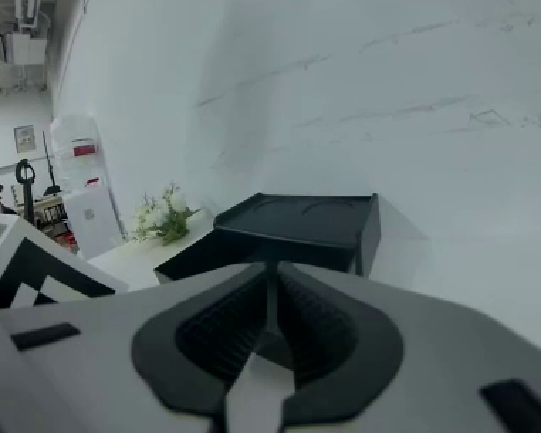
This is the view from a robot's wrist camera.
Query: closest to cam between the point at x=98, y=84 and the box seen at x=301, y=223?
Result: box seen at x=301, y=223
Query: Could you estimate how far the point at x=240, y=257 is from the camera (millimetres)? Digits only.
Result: 356
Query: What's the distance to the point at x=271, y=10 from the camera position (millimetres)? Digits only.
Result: 262
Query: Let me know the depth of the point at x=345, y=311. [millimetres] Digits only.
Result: 72
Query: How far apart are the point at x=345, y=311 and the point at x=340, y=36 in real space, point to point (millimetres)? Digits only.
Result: 343
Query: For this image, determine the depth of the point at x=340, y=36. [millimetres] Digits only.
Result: 234
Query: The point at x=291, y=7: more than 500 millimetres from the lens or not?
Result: no
